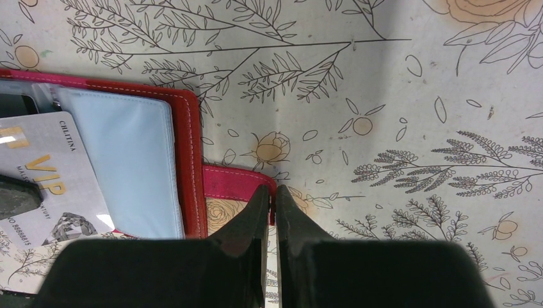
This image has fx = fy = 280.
Which way, and how far, should the hand shift sideways to be centered on the pale VIP card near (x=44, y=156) in centimeters? Number only. Positive means left. +12.3
How far ahead of the fingertips is the pale VIP card, measured along the gripper's pointing direction in centimeters? Number only. 1.3
